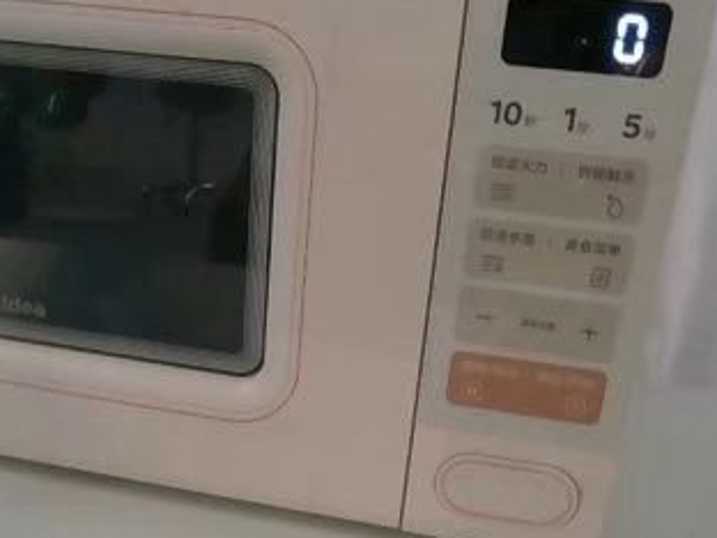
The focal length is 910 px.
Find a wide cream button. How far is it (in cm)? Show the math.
Location: (509, 486)
Endpoints: (437, 482), (581, 500)
Apparent size = sqrt((581 - 437)^2 + (500 - 482)^2) = 145 px
Actual size ≈ 5.7 cm
Distance from the camera = focal length * actual size / apparent size = 910 * 5.7 / 145 = 35.8 cm
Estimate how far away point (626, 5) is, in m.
0.287
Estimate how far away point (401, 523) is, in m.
0.378
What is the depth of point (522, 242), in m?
0.323
